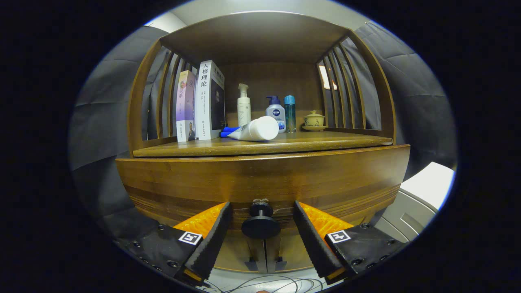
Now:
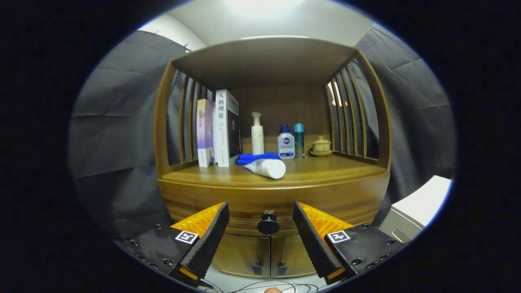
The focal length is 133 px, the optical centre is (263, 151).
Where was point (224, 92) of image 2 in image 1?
[209, 62]
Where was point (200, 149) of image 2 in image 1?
[179, 122]
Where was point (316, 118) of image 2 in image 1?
[307, 94]
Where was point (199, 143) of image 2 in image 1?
[178, 115]
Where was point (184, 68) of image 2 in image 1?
[170, 44]
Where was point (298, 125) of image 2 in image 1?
[289, 97]
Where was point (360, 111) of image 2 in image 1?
[356, 82]
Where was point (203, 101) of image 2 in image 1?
[186, 72]
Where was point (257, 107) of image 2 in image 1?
[244, 81]
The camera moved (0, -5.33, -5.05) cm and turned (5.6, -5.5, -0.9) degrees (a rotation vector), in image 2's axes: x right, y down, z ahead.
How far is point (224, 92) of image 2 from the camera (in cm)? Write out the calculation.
In image 1: (209, 62)
Lens distortion: too large to triangulate
Depth by eye ≈ 36.0 cm
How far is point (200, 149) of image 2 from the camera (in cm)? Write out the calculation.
In image 1: (179, 122)
Lens distortion: too large to triangulate
Depth by eye ≈ 37.3 cm
